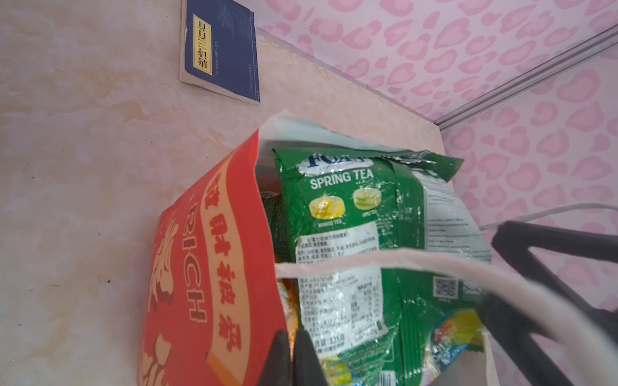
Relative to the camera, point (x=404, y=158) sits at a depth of 17.0 cm.
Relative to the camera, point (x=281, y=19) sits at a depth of 52.6 cm.
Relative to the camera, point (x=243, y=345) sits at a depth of 10.7 cm.
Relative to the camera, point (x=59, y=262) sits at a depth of 24.9 cm.
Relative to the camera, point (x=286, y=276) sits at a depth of 13.4 cm.
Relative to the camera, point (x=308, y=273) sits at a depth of 13.5 cm.
